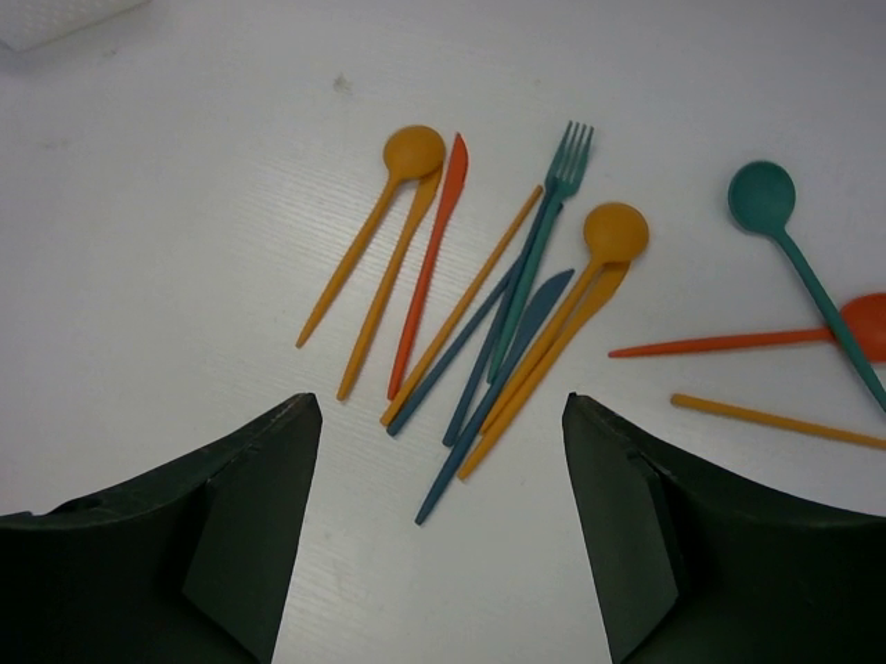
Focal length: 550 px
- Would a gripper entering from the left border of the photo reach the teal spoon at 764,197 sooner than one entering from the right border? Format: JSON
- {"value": "no"}
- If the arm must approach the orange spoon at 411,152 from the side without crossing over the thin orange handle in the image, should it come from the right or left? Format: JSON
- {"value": "left"}
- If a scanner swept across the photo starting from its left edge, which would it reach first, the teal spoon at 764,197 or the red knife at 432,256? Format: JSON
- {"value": "the red knife"}
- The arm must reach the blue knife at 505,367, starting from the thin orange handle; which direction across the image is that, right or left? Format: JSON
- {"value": "left"}
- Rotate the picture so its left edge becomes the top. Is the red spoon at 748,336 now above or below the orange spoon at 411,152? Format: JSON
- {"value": "below"}
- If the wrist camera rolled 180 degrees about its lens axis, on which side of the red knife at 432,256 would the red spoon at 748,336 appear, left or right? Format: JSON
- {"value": "left"}
